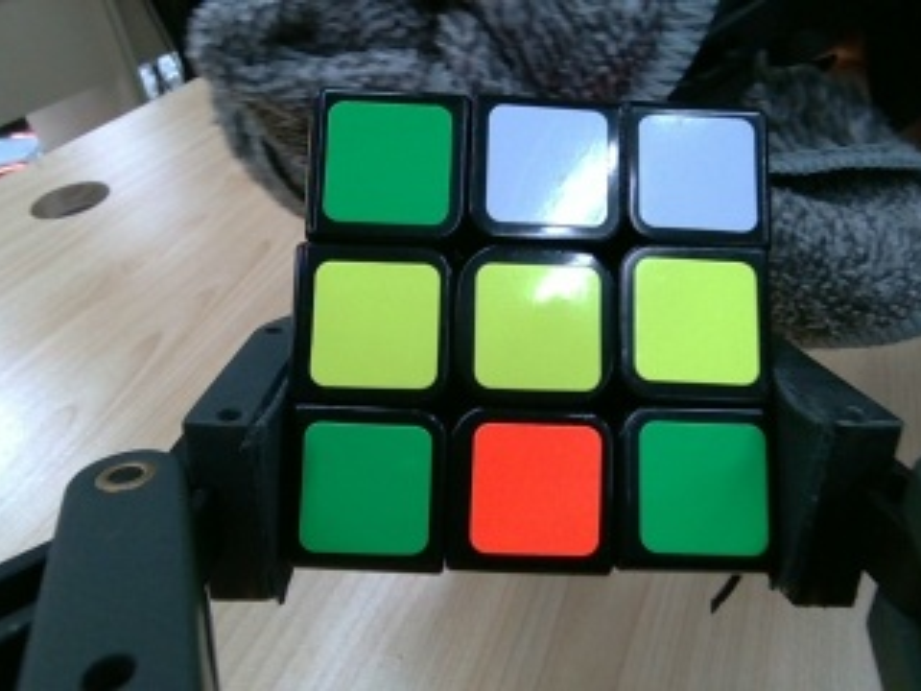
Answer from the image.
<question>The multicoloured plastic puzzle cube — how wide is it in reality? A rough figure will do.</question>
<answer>roughly 61 mm</answer>
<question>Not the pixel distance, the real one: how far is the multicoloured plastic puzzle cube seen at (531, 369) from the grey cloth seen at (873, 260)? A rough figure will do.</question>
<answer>roughly 82 mm</answer>
